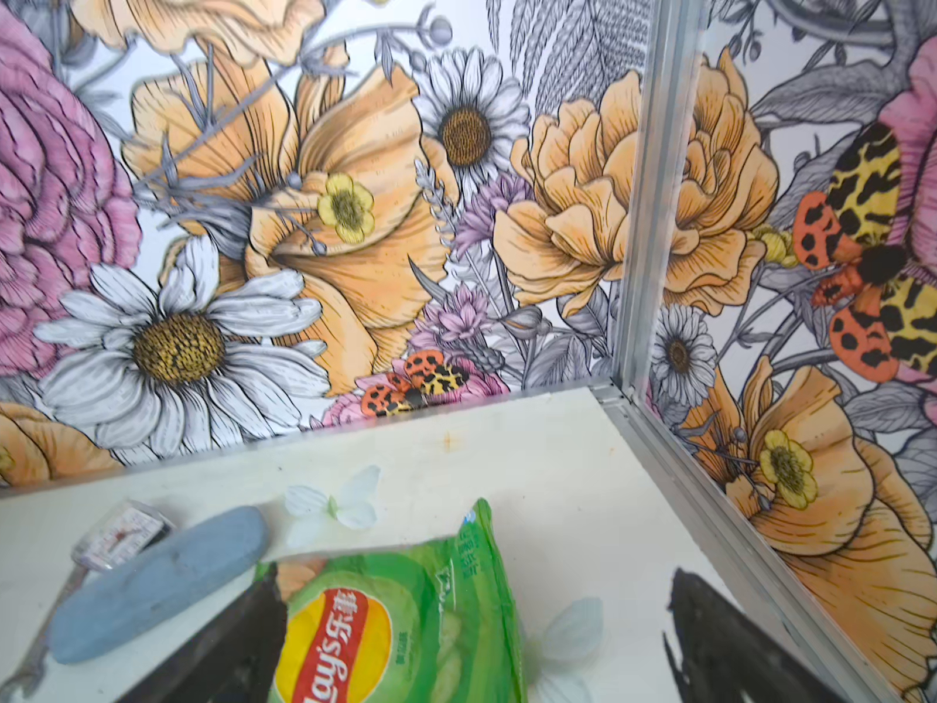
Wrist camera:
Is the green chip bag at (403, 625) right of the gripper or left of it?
left
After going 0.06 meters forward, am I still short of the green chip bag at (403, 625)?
yes
